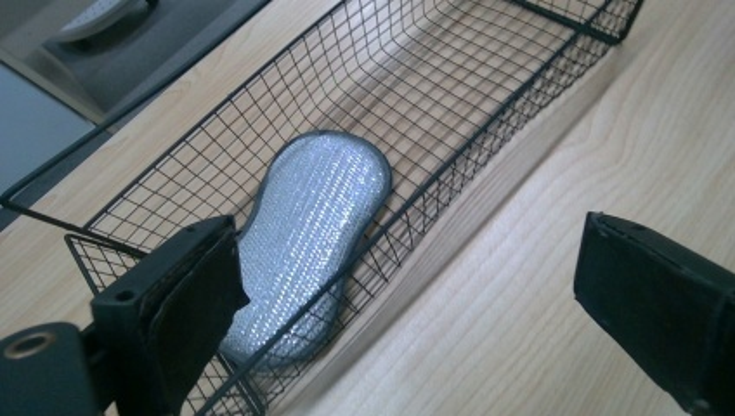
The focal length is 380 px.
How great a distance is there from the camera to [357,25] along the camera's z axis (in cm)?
31.5

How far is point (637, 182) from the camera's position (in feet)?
0.780

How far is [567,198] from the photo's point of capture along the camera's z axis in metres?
0.243

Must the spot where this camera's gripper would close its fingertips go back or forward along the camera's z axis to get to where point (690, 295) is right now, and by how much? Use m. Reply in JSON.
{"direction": "back", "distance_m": 0.049}

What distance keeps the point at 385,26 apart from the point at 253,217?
0.681ft

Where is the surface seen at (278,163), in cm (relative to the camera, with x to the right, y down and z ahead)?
(-6.8, -3.4, 28.5)

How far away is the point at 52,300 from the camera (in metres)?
0.310

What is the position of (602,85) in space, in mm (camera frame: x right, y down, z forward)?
(169, -88, 269)

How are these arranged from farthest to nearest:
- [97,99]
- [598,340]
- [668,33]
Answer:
[97,99] > [668,33] > [598,340]

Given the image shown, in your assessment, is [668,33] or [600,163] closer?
[600,163]

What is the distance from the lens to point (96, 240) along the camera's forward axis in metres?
0.241

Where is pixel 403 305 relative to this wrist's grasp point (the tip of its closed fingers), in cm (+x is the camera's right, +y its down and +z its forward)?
(1.3, 5.5, 12.7)

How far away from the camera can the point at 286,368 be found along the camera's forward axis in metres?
0.242

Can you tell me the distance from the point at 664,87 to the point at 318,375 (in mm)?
304

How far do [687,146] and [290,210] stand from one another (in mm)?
264

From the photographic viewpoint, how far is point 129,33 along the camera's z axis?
155.9cm

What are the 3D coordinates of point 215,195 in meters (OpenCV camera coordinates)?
(-0.126, -0.011, 0.310)

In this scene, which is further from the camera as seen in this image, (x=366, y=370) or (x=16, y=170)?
(x=16, y=170)

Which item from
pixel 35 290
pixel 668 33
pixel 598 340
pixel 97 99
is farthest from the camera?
pixel 97 99

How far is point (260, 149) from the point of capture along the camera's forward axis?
31.6 centimetres

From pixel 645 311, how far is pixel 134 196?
377 mm

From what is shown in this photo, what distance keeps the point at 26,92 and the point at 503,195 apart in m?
1.386

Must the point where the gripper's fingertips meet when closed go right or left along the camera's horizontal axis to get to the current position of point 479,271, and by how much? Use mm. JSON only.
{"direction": "right", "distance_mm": 61}

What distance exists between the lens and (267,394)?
0.239 metres

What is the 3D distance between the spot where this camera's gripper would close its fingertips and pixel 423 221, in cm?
14.8

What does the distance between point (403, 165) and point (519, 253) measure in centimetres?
10.1

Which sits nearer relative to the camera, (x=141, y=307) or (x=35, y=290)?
(x=141, y=307)
